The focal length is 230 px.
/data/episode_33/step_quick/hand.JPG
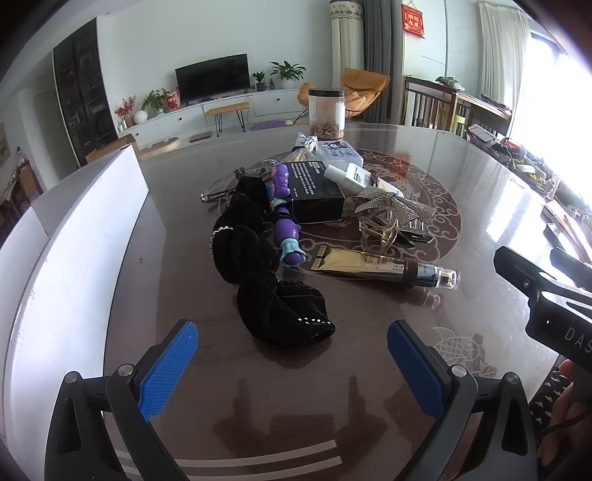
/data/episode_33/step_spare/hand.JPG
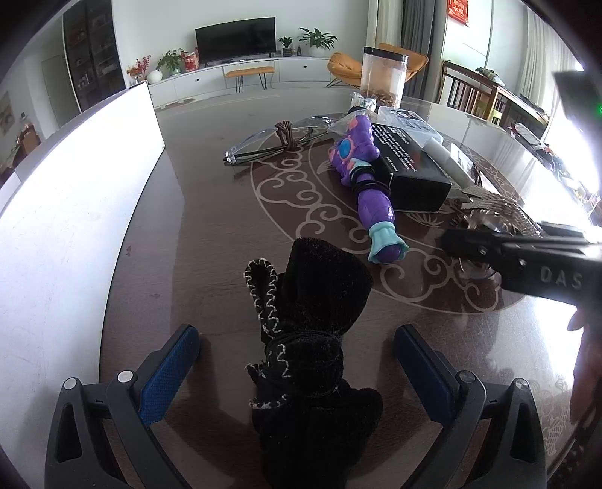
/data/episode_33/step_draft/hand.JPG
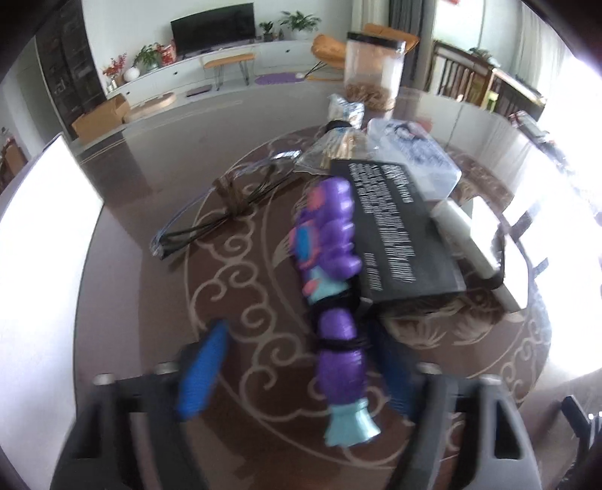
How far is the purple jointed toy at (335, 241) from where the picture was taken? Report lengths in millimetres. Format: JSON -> {"answer_mm": 102}
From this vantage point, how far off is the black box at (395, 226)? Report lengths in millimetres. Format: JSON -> {"answer_mm": 111}
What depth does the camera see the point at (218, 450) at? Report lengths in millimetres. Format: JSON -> {"answer_mm": 88}
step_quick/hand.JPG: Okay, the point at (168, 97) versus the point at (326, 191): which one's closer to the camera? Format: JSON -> {"answer": "point at (326, 191)"}
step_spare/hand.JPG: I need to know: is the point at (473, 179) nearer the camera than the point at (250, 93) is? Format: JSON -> {"answer": true}
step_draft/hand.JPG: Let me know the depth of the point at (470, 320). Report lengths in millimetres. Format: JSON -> {"answer_mm": 119}
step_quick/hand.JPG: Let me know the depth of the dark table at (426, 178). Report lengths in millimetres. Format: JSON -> {"answer_mm": 381}
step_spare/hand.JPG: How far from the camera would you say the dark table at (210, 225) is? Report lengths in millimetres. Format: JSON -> {"answer_mm": 161}
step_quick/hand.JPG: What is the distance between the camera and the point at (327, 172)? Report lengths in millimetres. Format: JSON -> {"answer_mm": 281}
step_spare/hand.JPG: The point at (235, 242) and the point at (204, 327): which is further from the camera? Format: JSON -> {"answer": "point at (235, 242)"}
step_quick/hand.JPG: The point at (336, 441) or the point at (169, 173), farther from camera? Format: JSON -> {"answer": "point at (169, 173)"}
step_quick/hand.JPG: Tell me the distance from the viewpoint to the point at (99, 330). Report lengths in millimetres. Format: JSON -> {"answer_mm": 169}
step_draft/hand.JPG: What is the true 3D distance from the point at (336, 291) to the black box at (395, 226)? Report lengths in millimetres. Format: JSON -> {"answer_mm": 47}
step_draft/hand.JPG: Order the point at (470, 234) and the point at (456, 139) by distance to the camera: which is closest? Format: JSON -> {"answer": "point at (470, 234)"}
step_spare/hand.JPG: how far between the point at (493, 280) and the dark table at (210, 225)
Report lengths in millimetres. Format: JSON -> {"answer_mm": 216}
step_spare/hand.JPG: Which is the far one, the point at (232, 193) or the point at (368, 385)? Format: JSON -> {"answer": "point at (232, 193)"}
